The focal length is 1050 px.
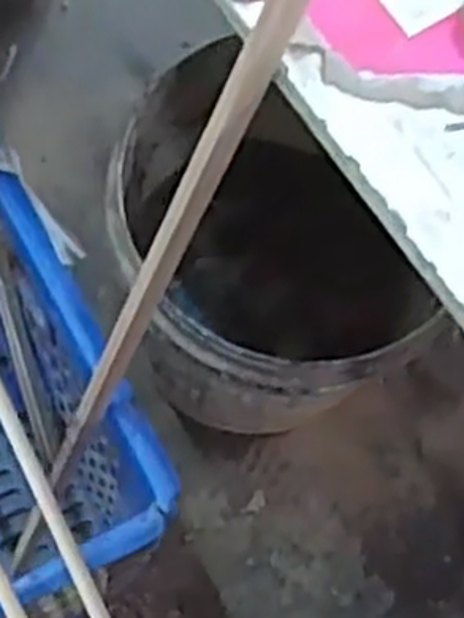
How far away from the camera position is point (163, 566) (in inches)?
38.08

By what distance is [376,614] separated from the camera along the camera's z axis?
3.230 feet

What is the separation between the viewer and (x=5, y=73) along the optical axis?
1114 mm

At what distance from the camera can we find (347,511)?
3.307 ft

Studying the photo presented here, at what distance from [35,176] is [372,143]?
2.504ft

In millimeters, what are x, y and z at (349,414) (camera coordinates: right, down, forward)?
(113, 104, 1030)

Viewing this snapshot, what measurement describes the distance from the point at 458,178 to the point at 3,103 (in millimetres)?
789

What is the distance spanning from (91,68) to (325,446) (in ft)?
1.510

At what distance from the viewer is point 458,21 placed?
0.431 meters

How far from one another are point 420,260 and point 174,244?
0.422 ft

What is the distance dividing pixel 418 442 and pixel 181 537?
0.815 ft

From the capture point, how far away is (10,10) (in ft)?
3.807

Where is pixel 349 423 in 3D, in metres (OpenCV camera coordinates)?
(0.113, 0.113, 1.028)

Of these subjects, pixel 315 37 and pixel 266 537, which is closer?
pixel 315 37

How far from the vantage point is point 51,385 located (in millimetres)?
722

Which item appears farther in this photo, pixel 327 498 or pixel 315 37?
pixel 327 498

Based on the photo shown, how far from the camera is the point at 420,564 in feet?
3.291

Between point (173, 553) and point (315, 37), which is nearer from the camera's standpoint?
point (315, 37)

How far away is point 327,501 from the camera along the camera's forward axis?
1.008 metres

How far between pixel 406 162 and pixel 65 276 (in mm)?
295

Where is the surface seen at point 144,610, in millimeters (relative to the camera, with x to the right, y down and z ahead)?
(-80, 280, 949)
